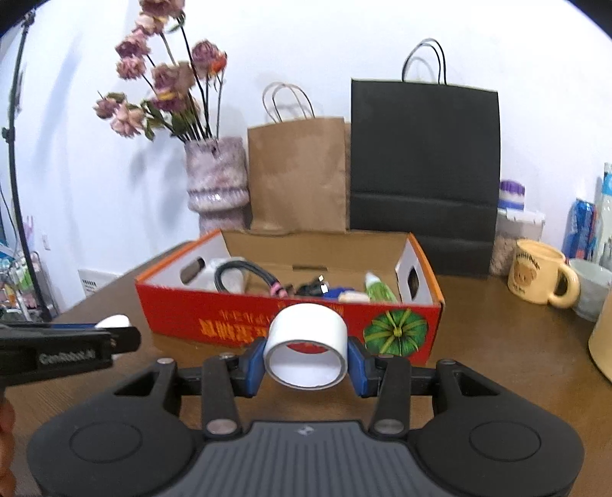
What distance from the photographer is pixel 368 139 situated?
16.31 inches

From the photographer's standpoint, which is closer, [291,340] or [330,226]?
[291,340]

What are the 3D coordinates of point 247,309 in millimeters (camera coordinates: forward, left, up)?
(263, 57, -31)

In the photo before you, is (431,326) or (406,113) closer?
(431,326)

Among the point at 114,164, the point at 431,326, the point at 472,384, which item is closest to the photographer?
the point at 472,384

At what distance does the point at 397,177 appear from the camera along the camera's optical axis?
0.423 metres

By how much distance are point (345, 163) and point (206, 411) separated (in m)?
0.508

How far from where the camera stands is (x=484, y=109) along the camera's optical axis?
32.9cm

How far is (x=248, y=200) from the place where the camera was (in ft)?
1.902

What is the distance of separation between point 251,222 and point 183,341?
389 mm

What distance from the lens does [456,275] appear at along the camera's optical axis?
44.5 cm

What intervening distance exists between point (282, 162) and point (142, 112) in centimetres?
31.0

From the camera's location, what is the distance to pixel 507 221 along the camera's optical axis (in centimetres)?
39.3

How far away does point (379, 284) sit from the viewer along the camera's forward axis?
36.5cm

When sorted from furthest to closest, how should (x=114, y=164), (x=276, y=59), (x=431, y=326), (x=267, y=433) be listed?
(x=114, y=164), (x=276, y=59), (x=431, y=326), (x=267, y=433)

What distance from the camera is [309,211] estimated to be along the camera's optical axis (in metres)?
0.526

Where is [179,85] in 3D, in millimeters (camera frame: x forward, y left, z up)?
(373, 221, 328)

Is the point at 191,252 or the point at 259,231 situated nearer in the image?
the point at 191,252

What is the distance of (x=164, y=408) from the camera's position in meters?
0.062

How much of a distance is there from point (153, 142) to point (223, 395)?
2.659 feet

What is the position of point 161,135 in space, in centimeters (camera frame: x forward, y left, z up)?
(63.0, 39.6, 38.0)

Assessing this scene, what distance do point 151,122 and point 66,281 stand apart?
3.881 ft

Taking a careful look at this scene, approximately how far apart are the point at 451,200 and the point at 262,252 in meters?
0.333
